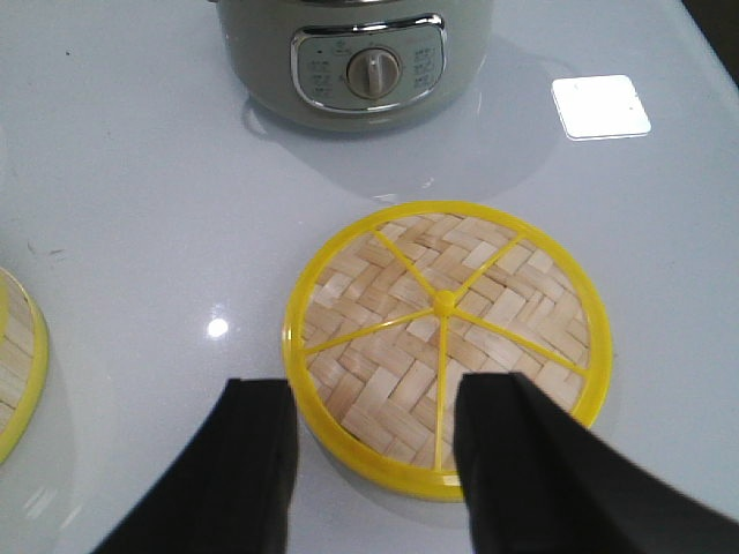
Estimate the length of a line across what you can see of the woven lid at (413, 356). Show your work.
True span ≈ 22.0 cm
Opposite edges: (306, 419), (575, 263)
Span in pixels = sqrt((575 - 306)^2 + (419 - 263)^2) = 311 px
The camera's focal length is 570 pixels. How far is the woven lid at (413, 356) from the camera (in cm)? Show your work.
Depth = focal length * true span / span in pixels = 570 * 22.0 / 311 = 40.3 cm
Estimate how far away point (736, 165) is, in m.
0.489
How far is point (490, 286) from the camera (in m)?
0.386
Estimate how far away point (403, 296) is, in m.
0.385
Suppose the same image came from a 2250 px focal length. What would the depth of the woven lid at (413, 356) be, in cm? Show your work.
Depth = focal length * true span / span in pixels = 2250 * 22.0 / 311 = 159.2 cm
